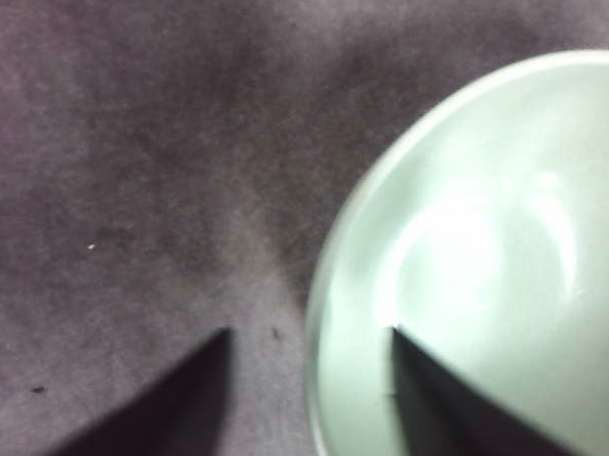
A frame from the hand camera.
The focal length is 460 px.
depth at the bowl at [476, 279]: 152mm
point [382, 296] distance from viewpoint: 145mm
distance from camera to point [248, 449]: 155mm
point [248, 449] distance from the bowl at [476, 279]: 95mm
